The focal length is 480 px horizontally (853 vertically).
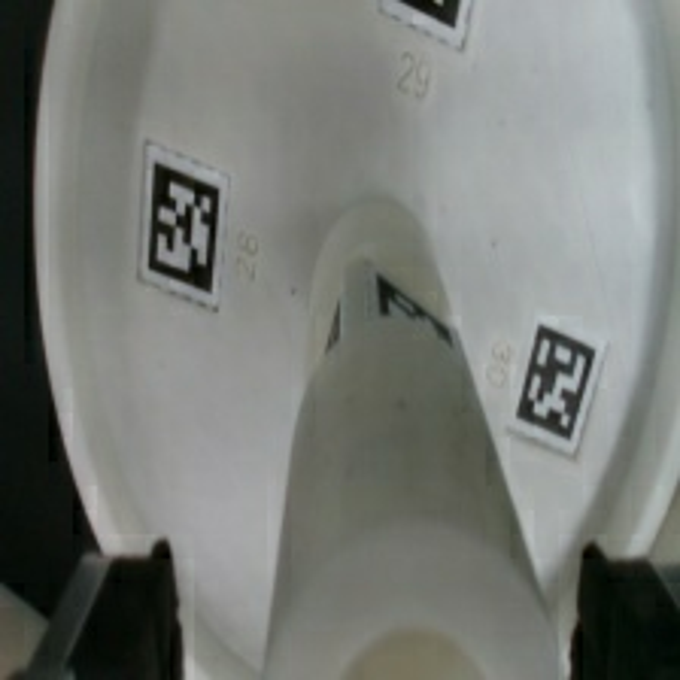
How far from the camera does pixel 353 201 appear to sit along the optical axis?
0.479 ft

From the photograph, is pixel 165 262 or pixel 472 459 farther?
pixel 165 262

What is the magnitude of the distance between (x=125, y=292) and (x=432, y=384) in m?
0.110

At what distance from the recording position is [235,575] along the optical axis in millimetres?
174

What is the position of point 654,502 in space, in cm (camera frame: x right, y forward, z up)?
(10.0, 15.5, -3.0)

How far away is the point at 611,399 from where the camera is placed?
160 millimetres

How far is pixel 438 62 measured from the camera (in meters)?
0.137

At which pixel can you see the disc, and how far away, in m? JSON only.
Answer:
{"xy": [274, 183], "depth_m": 0.145}

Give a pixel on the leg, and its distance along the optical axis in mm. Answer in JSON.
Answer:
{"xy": [411, 456], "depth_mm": 66}

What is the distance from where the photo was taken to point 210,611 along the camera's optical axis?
0.580 feet

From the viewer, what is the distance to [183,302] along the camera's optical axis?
15.2 centimetres

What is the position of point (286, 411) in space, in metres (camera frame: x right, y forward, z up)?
(-0.019, 0.160, -0.014)

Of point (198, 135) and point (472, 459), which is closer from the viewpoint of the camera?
point (472, 459)

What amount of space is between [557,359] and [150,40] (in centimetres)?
13.6

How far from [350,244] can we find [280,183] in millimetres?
24

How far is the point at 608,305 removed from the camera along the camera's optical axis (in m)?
0.153

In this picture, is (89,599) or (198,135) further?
(198,135)

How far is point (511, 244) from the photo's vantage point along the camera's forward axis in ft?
0.489

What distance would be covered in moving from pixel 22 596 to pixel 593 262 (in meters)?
0.213
